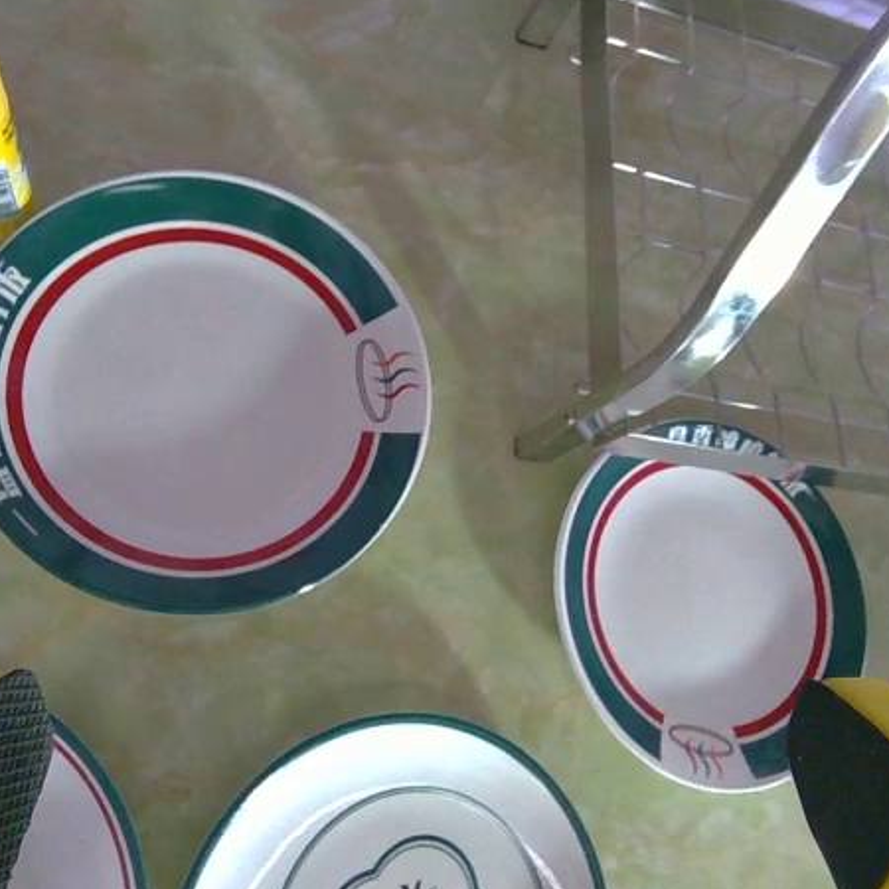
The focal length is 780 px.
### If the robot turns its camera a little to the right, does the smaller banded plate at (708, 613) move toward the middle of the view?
Yes.

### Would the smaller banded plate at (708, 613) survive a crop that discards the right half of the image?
No.

